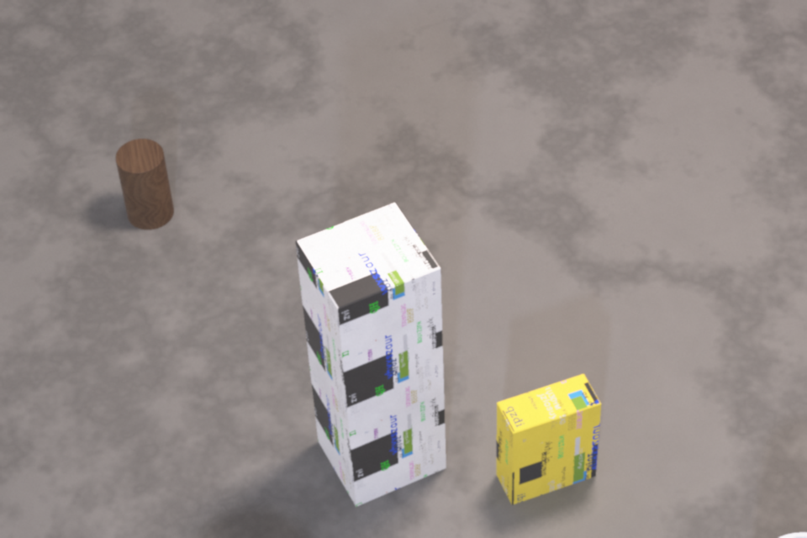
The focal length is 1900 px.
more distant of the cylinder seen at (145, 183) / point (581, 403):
The cylinder seen at (145, 183)
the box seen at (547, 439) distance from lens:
4.3 feet
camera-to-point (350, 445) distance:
4.3 feet
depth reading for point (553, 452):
4.4 feet
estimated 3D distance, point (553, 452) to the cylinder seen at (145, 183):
1.3 feet
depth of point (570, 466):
4.5 feet
